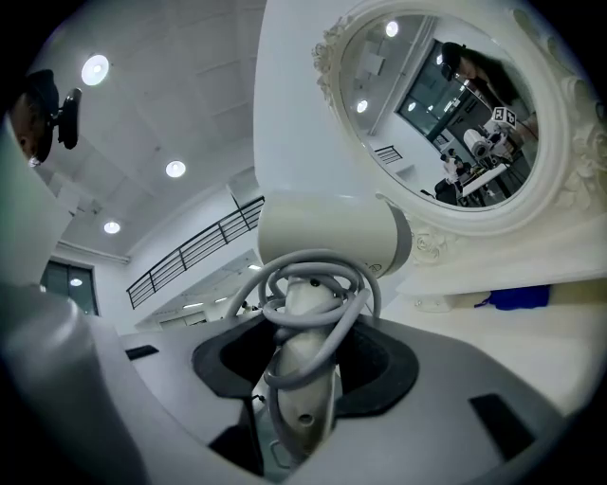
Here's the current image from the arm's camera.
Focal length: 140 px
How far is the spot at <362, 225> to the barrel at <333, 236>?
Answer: 23 millimetres
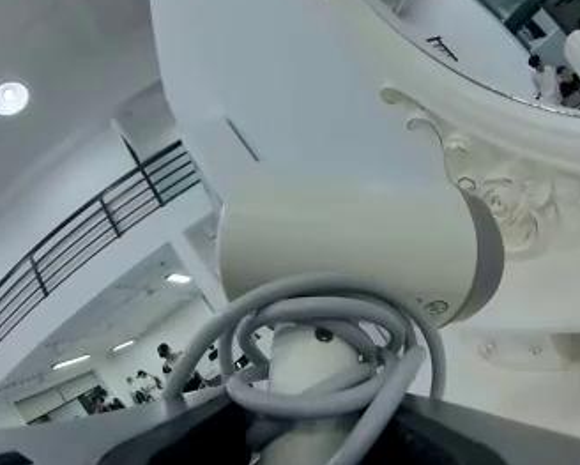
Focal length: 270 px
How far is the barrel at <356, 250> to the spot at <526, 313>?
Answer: 272 millimetres
